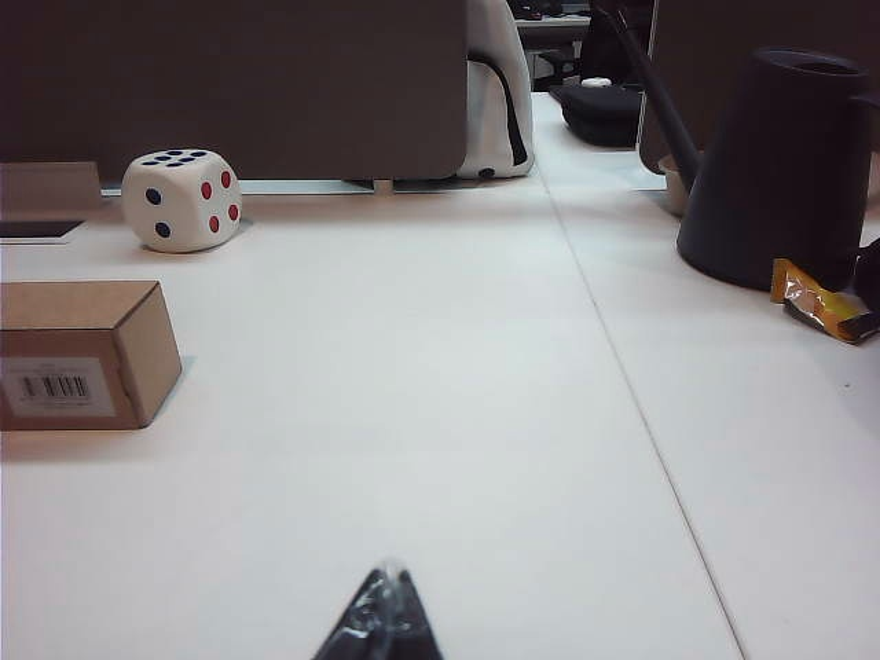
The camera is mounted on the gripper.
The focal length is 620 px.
The lateral move that lines the hand up with the brown cardboard box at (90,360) is 7.6 inches to the left.
Only counting the approach direction, the brown cardboard box is forward of the fingertip plane by 8.7 inches.
